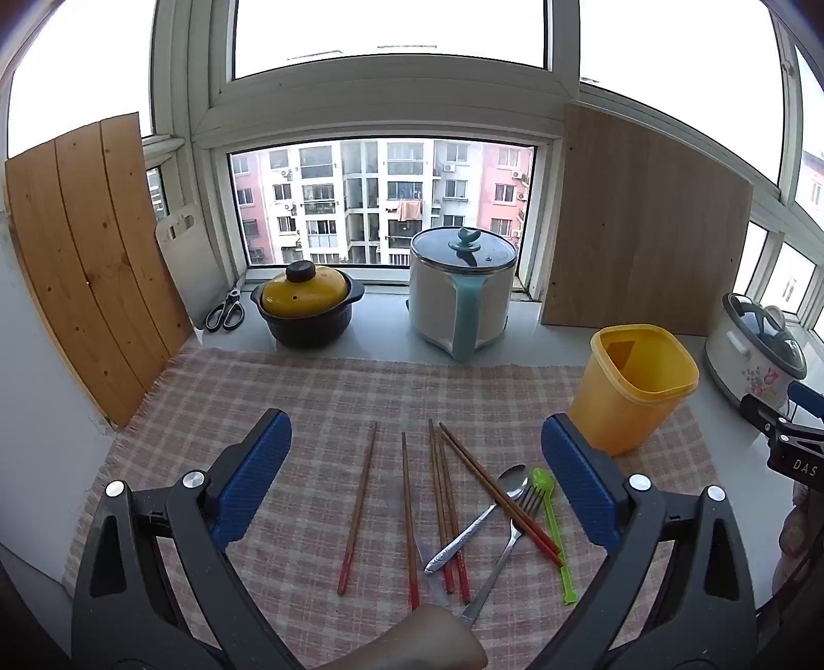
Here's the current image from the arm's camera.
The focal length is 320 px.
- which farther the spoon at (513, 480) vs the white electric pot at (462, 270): The white electric pot
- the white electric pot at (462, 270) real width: 6 inches
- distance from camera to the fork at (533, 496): 12 inches
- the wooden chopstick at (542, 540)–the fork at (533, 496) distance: 2 inches
